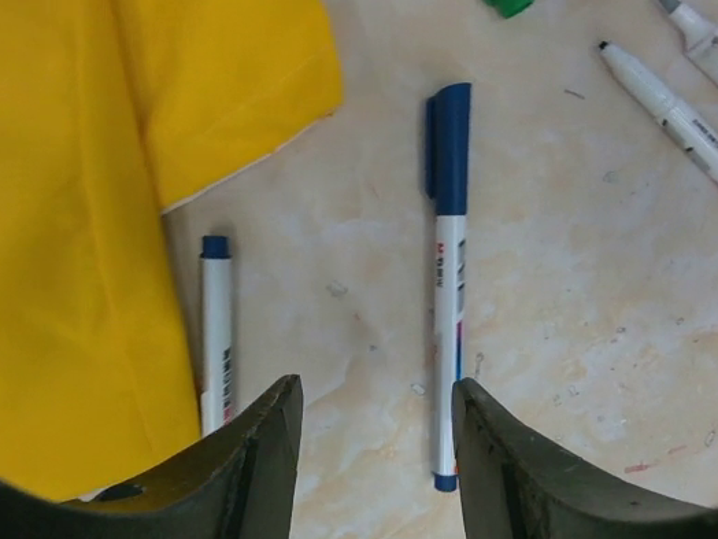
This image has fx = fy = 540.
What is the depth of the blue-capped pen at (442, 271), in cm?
18.7
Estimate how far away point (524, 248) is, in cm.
19.0
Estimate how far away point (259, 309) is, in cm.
19.1
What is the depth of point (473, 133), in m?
0.183
